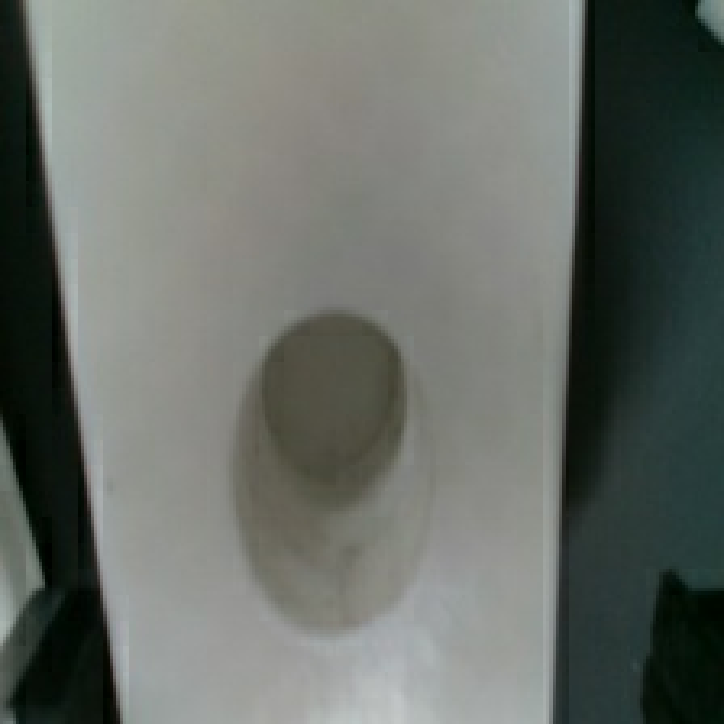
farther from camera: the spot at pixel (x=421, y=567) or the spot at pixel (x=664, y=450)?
The spot at pixel (x=664, y=450).

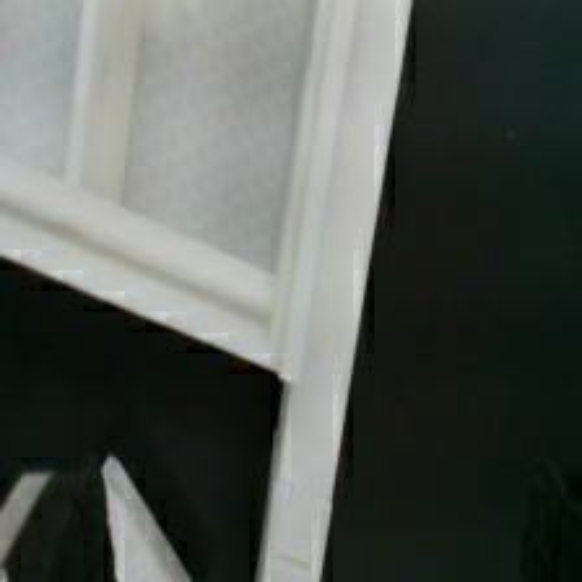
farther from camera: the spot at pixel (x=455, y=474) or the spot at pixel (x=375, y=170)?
The spot at pixel (x=455, y=474).

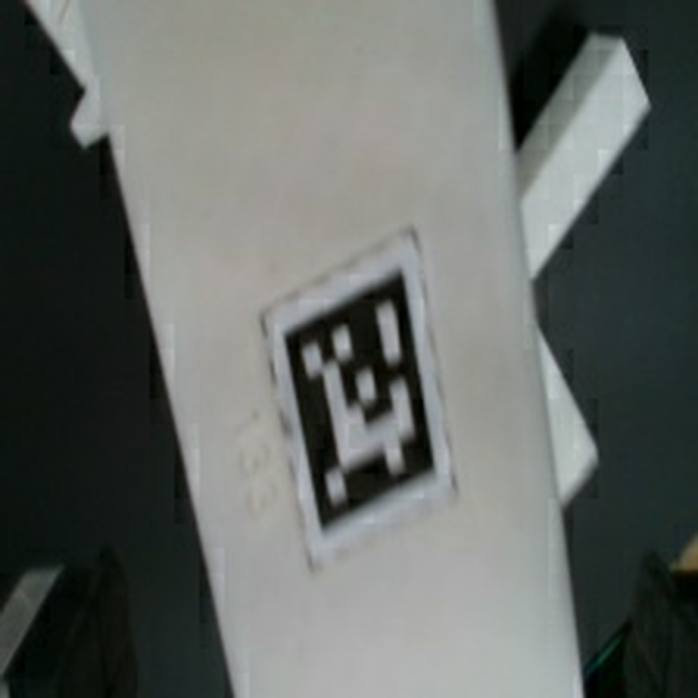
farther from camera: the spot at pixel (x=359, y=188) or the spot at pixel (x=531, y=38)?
The spot at pixel (x=531, y=38).

